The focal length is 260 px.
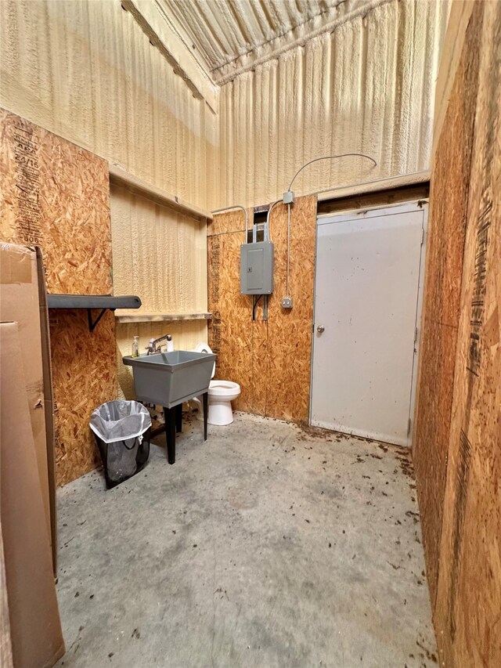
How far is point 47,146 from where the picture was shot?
60.0 inches

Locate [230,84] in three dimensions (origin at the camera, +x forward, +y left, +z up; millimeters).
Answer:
(2848, 219, 2728)

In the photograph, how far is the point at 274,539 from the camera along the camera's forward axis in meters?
1.31

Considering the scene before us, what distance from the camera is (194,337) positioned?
2922mm

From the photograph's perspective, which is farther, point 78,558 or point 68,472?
point 68,472

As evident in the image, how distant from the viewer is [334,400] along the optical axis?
2482 millimetres

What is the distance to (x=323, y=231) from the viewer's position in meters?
2.41

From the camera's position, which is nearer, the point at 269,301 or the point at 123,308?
the point at 123,308

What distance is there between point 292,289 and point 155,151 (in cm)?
176

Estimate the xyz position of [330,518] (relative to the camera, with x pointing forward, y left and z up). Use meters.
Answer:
(1.46, -0.45, -1.03)

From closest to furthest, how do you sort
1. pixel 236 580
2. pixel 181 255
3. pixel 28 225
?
pixel 236 580, pixel 28 225, pixel 181 255

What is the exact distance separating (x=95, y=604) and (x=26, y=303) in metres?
1.18

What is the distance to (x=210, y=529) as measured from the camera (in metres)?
1.36

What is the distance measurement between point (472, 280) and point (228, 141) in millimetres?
3040

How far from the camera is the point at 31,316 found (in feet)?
2.87

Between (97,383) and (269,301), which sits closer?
(97,383)

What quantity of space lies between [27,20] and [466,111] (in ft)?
7.59

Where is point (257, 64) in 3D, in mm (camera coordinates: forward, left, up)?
(2664, -68, 2761)

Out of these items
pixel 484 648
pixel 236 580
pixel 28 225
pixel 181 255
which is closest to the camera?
pixel 484 648

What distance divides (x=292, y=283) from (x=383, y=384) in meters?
1.24

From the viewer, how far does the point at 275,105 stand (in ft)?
8.53

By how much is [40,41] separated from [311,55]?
2.19 meters

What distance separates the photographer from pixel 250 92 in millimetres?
2736
